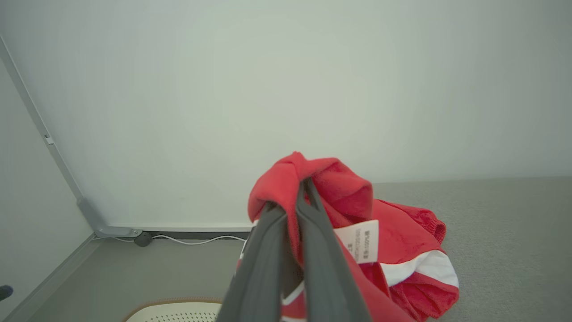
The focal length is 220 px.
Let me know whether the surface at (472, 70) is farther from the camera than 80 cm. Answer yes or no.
No.
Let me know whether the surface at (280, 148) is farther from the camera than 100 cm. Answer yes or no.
No.
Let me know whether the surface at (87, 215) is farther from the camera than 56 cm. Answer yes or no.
Yes.
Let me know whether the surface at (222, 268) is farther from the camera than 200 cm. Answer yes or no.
No.
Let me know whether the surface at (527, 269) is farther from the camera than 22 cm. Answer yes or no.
Yes.
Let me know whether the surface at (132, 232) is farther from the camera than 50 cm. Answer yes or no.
Yes.
